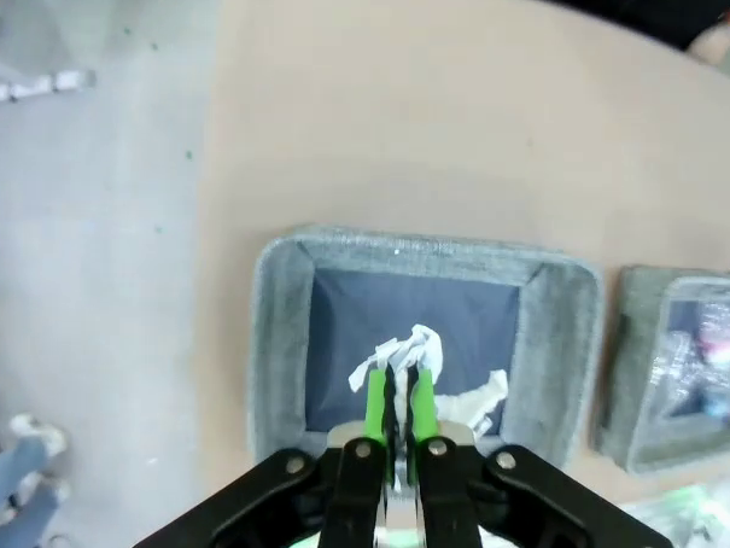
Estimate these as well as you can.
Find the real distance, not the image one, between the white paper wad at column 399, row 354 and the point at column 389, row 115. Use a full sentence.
A straight line from the white paper wad at column 399, row 354 to the point at column 389, row 115 would be 0.303 m long.

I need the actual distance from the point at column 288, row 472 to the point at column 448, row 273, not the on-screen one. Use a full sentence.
The distance from the point at column 288, row 472 to the point at column 448, row 273 is 0.326 m.

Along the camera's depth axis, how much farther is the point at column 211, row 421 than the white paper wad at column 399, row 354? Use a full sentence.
In this image, the point at column 211, row 421 is behind the white paper wad at column 399, row 354 by roughly 0.256 m.

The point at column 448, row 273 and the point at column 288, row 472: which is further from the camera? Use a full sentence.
Of the point at column 448, row 273 and the point at column 288, row 472, the one with the larger depth is the point at column 448, row 273.

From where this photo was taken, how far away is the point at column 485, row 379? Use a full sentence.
The camera depth at the point at column 485, row 379 is 0.421 m.

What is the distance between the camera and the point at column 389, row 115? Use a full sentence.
Relative to the camera, the point at column 389, row 115 sits at a depth of 0.398 m.

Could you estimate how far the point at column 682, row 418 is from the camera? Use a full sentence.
Relative to the camera, the point at column 682, row 418 sits at a depth of 0.447 m.

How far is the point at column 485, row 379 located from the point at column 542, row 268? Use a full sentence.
In the real scene, the point at column 485, row 379 and the point at column 542, row 268 are separated by 0.125 m, point to point.

